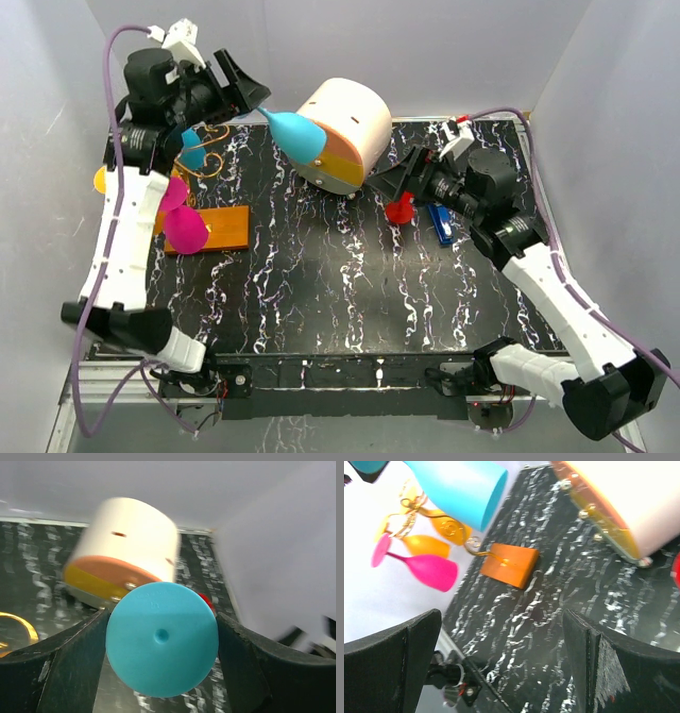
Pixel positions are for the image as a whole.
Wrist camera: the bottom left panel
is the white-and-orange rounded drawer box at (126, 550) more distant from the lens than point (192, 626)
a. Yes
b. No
a
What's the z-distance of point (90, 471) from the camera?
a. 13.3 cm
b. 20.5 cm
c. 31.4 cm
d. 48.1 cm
d
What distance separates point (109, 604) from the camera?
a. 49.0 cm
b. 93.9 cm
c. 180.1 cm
a
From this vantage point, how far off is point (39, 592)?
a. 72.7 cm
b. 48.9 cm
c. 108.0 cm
b
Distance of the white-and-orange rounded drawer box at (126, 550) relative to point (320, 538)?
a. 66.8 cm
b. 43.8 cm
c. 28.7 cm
a
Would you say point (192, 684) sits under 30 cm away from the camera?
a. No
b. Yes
b
